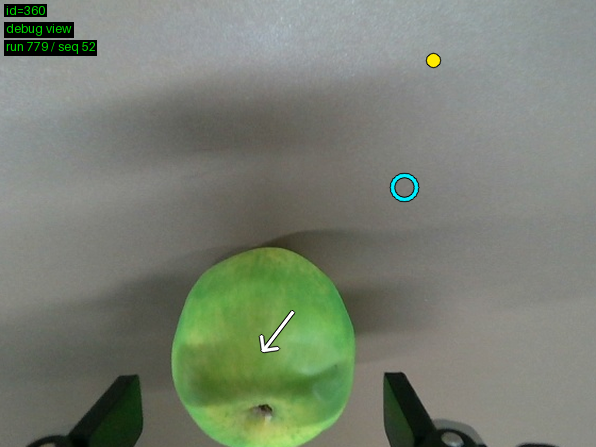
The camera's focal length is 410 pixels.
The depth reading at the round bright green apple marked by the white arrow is 0.148 m.
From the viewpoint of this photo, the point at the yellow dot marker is 0.170 m away.
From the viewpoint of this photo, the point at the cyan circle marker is 0.190 m away.
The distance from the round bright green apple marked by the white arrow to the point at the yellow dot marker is 0.134 m.
